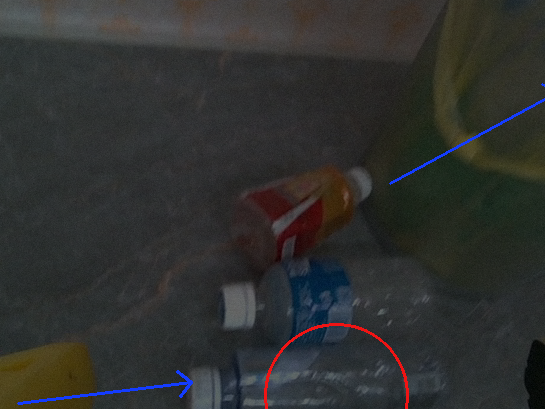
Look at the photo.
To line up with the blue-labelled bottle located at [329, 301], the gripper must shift right.
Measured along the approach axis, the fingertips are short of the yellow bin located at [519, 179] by 20.7 cm.
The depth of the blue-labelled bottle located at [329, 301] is 32.3 cm.
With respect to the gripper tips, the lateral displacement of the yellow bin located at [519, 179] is 13.8 cm right.
